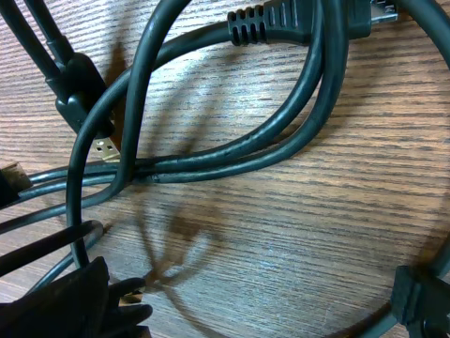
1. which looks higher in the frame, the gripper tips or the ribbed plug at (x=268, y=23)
the ribbed plug at (x=268, y=23)
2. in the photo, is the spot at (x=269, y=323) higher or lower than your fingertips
lower
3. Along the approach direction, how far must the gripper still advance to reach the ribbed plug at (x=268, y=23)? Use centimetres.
2.0 centimetres
